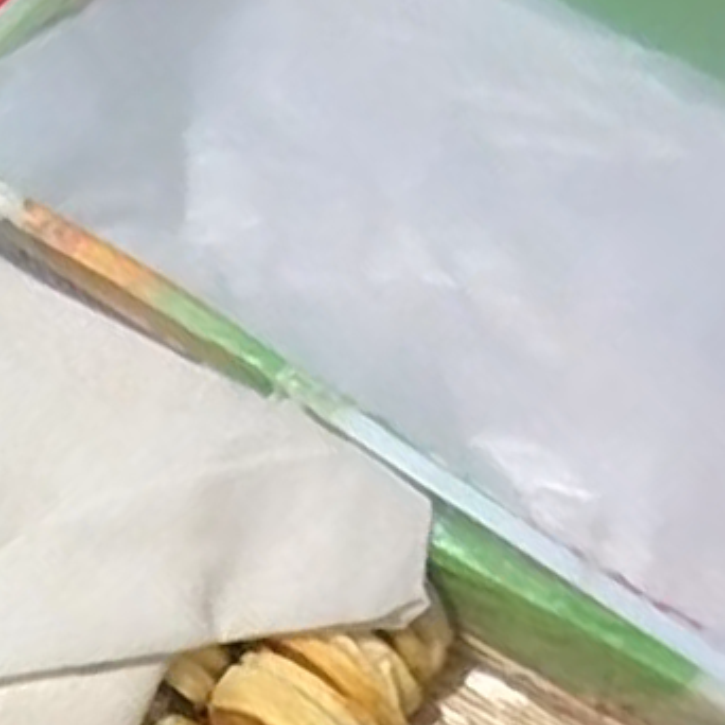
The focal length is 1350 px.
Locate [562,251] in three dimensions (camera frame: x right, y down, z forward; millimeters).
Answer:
(131, -72, 889)

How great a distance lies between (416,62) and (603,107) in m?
0.133

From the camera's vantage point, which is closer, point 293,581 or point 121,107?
point 293,581

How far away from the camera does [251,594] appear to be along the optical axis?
2.179 feet

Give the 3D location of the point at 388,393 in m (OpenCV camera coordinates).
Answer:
(0.017, 0.020, 0.850)

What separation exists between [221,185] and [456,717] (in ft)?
1.260

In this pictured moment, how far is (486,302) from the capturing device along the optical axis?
0.876m

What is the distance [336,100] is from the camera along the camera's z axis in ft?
3.100

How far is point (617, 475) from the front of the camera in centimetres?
81.2

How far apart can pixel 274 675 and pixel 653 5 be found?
532 millimetres

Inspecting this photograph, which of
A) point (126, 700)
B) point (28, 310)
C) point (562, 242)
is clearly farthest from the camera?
point (562, 242)

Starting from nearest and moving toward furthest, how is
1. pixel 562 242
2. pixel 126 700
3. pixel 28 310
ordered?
pixel 126 700, pixel 28 310, pixel 562 242

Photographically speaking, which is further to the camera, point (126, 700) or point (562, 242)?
point (562, 242)

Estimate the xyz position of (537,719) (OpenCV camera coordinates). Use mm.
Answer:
(97, 199, 738)

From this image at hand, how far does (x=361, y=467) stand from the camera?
2.264 feet

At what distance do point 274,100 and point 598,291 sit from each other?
259mm

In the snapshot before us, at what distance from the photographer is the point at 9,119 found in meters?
0.842

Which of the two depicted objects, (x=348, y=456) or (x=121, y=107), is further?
(x=121, y=107)

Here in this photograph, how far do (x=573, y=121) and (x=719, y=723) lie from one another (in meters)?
0.444

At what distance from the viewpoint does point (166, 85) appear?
929 mm

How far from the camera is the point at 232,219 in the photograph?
0.900 metres

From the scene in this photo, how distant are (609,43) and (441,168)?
0.153 metres

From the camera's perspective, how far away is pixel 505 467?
810 mm
